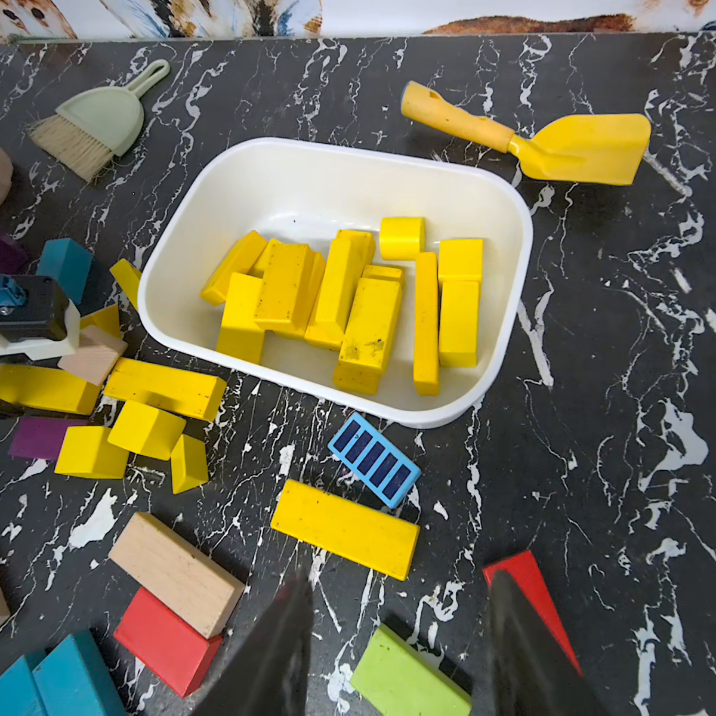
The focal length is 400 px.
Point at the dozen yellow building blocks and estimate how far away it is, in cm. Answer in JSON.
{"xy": [359, 309], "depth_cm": 27.7}
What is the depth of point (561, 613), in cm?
22.7
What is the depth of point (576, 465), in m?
0.253
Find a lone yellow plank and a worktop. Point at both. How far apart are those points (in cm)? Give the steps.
Lone yellow plank: pixel (345, 530), depth ≈ 24.6 cm
Worktop: pixel (713, 433), depth ≈ 24.7 cm
Offset across the image ≈ 23.3 cm
Depth offset = 24.7 - 24.6 = 0.1 cm
Distance = √(offset across the image² + depth offset²) = √(23.3² + 0.1²) = 23.3 cm
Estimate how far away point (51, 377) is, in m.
0.313
